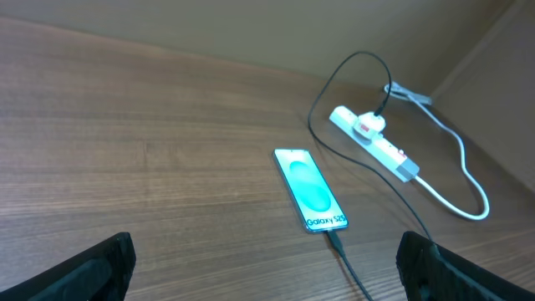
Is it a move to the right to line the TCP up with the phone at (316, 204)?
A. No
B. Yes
B.
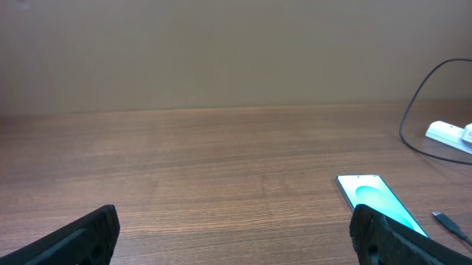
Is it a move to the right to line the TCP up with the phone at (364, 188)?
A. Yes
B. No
A.
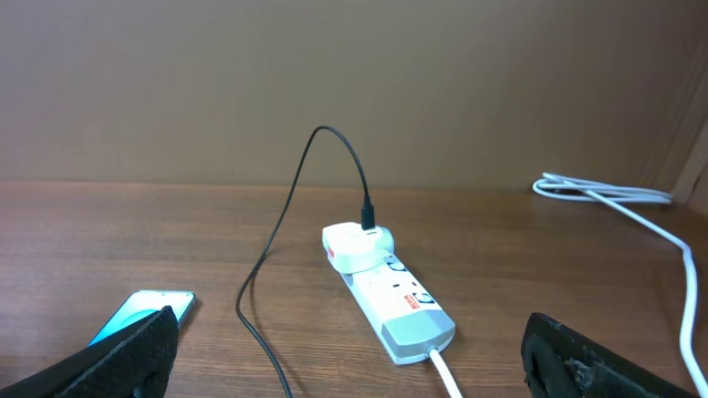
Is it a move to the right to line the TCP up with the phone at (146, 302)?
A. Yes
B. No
B.
